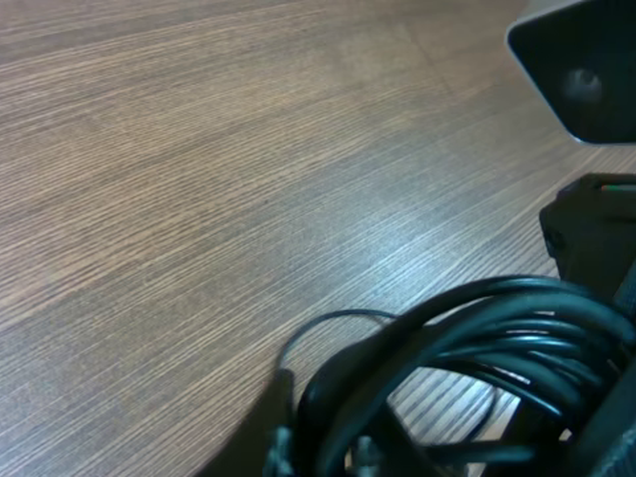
Which object has the greater depth, the spot at pixel (588, 200) or the spot at pixel (509, 81)?
(1) the spot at pixel (588, 200)
(2) the spot at pixel (509, 81)
Answer: 2
Figure out whether the spot at pixel (338, 137) or the spot at pixel (387, 365) is nearer the camera.
(1) the spot at pixel (387, 365)
(2) the spot at pixel (338, 137)
Answer: 1
How much distance separates the camera from the spot at pixel (357, 210)?
(1) 20.0 inches
(2) 12.8 inches
Answer: 2
How much is the distance from the spot at pixel (478, 155) to the spot at pixel (387, 365)?
(1) 14.1 inches
(2) 28.5 inches
Answer: 1
Estimate how far from the lens the spot at pixel (478, 155) is.
(1) 11.1 inches
(2) 15.6 inches
Answer: 2
What's the camera's distance to the spot at pixel (582, 308)?
(1) 3.6 inches
(2) 7.1 inches
Answer: 1
